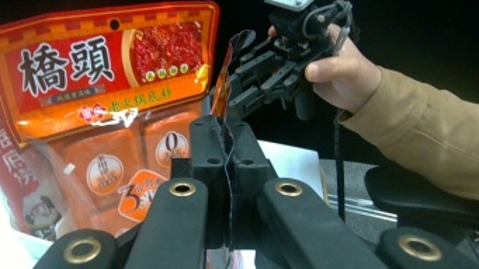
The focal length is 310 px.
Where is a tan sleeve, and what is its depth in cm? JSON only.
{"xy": [429, 129], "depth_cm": 35.8}
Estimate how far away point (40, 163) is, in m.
0.259
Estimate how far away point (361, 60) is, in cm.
33.0
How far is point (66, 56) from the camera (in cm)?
21.6
